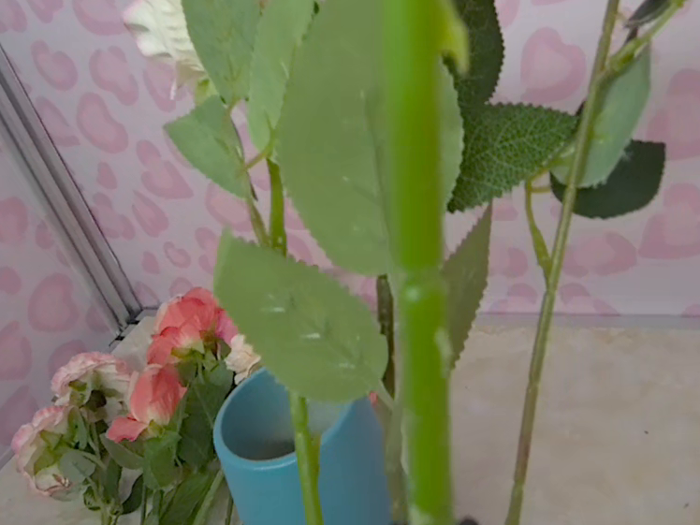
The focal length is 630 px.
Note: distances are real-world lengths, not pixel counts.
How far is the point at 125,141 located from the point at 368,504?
58.8cm

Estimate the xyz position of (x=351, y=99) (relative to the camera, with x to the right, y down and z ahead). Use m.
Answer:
(0.001, -0.036, 0.145)

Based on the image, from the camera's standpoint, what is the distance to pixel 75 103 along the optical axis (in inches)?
30.31

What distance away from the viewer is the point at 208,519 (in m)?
0.574

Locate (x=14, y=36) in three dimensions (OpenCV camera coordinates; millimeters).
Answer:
(-376, -245, 751)

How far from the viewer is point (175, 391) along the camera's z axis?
63.4cm

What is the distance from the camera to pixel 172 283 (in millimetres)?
885

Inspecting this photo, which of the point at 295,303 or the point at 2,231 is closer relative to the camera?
the point at 295,303

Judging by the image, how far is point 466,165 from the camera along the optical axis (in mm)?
163

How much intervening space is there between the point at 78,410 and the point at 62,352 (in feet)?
0.738

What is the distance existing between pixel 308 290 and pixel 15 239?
0.780 meters

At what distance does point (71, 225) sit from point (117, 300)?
0.389 ft

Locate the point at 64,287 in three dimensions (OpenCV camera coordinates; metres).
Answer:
(-0.365, 0.026, 0.881)

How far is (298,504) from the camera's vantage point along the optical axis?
0.295 metres

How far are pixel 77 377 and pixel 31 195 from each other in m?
0.260

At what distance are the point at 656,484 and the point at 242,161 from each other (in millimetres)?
402

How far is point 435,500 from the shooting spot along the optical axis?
0.075 metres

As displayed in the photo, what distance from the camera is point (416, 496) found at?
0.075 metres

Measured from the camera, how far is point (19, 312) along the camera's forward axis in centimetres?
83.2
